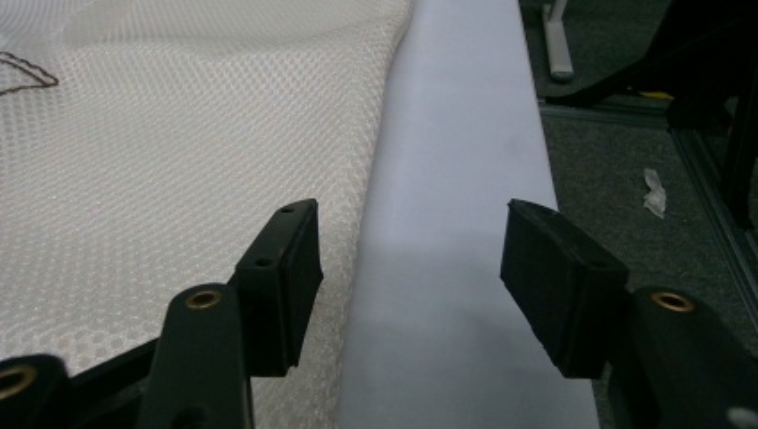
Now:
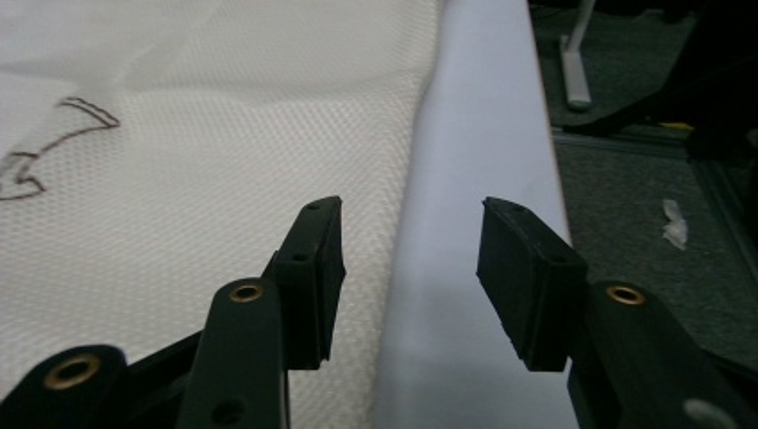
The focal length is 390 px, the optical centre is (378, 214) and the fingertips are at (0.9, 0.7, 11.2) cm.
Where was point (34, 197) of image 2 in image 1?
out of view
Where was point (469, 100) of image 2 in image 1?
[447, 51]
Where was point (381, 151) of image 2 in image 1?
[350, 102]
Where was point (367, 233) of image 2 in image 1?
[333, 189]
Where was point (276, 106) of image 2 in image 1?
[234, 58]
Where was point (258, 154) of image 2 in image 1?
[215, 111]
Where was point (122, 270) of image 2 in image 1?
[57, 241]
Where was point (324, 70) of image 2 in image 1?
[288, 20]
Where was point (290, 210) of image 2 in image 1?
[249, 170]
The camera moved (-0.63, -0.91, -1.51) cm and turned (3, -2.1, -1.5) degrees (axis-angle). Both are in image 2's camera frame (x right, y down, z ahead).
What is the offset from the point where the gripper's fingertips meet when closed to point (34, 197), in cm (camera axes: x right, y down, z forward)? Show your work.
Same point in image 1: out of view, so can't triangulate
Estimated depth ~ 18.7 cm
Right of the camera ~ -16.7 cm
Down from the camera ~ -0.8 cm
From the fingertips = (right, down, depth) - fingertips = (-16.7, -0.8, 18.7) - (0.9, 0.7, 11.2) = (-17.6, -1.5, 7.5) cm
Is that point where the fingertips would close? no
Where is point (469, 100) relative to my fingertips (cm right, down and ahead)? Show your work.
Same point in image 1: (447, 51)
Lens distortion: small
Corrected for the turn = (447, 51) rotated by (-3, 2.1, 1.5) degrees = (464, 75)
Parallax in y = 75 - 100 = -25 px
Pixels from centre = 75 - 214 = -139 px
Depth = (focal length * move down - pixels from centre * move ahead) / parallax = (390 * (-0.91) - (-139) * (-1.51)) / (-25) = (-354.9 - 209.89) / (-25) = -564.79 / (-25) = 22.6 cm
Right of the camera = (x - centre x) * depth / focal length = (469 - 378) * 22.6 / 390 = 5.3 cm
Down from the camera = (y - centre y) * depth / focal length = (100 - 214) * 22.6 / 390 = -6.6 cm
From the fingertips = (right, down, depth) - fingertips = (5.3, -6.6, 22.6) - (0.9, 0.7, 11.2) = (4.4, -7.3, 11.4) cm
Is that point where the fingertips would close? no
